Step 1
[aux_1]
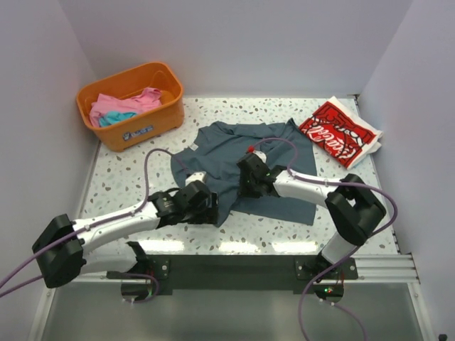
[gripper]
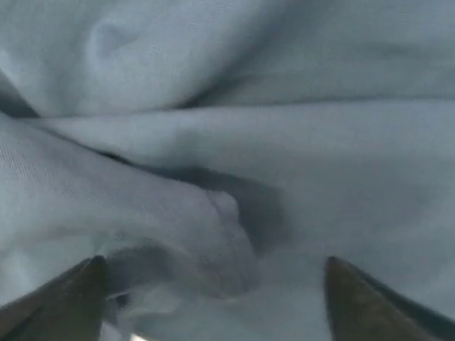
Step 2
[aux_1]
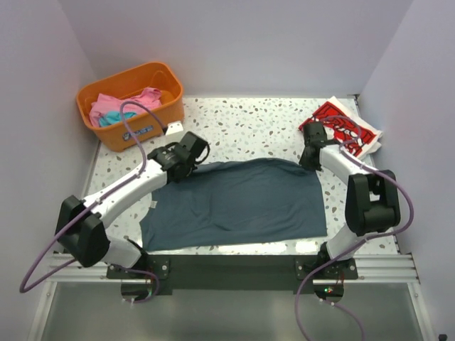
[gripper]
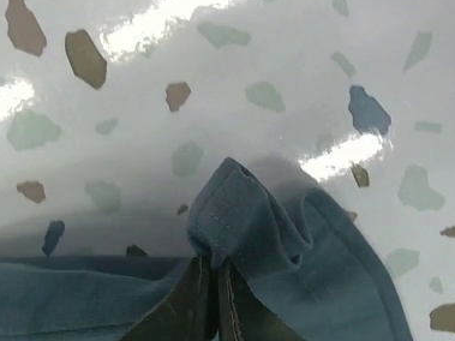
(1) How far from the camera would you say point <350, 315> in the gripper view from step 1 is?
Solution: 11.8 cm
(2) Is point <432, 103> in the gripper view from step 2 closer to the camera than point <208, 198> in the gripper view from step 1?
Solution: no
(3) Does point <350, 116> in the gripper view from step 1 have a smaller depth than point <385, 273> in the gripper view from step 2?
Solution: yes
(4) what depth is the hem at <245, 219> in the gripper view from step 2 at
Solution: 15.6 cm
